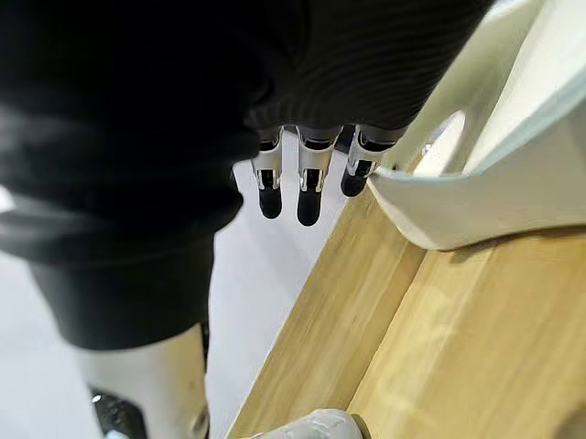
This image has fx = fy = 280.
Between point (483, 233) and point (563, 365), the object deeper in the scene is point (483, 233).
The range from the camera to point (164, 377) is 6.0cm.
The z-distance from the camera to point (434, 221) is 14.9cm.
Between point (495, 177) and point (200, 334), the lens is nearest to point (200, 334).
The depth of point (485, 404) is 11.2cm.
